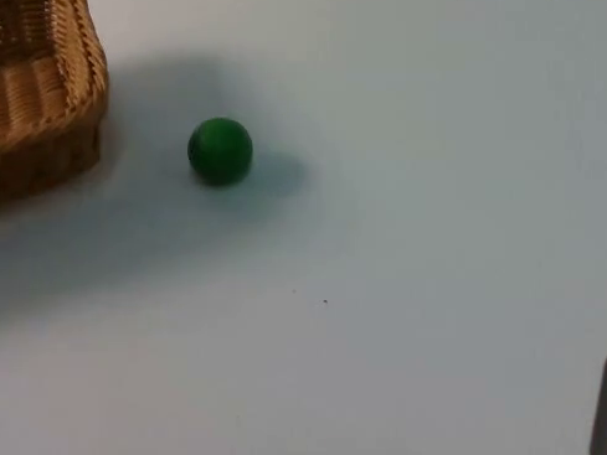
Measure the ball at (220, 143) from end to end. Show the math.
Actual size ≈ 4.7 cm
Edges: (220, 118), (220, 186)
Size in pixels = 186 - 118 = 68 px
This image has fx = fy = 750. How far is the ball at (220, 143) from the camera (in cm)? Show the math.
Distance from the camera = focal length * actual size / size in pixels = 750 * 4.7 / 68 = 51.8 cm
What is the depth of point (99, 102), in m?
0.502
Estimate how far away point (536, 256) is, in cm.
48.1
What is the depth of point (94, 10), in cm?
67.6
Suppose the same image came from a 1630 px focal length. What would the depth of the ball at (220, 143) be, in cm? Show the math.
Distance from the camera = focal length * actual size / size in pixels = 1630 * 4.7 / 68 = 112.7 cm
